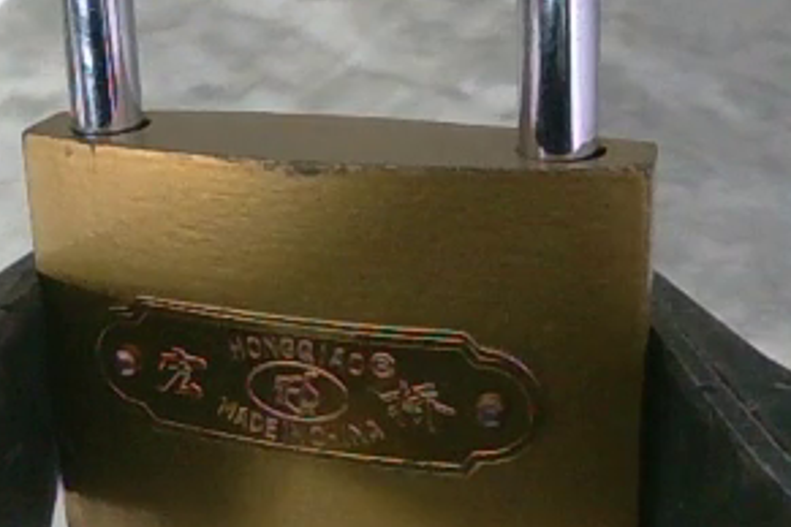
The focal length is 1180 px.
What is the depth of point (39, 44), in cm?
26.8
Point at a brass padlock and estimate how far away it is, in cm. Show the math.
Pixel: (349, 289)
Opposite edges: (71, 96), (595, 121)
Apparent span = sqrt((595 - 71)**2 + (121 - 96)**2) = 525 px
Actual span ~ 5.5 cm
Depth = focal length * actual span / apparent span = 1180 * 5.5 / 525 = 12.4 cm
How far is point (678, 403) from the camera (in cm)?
10.5
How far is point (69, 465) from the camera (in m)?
0.131
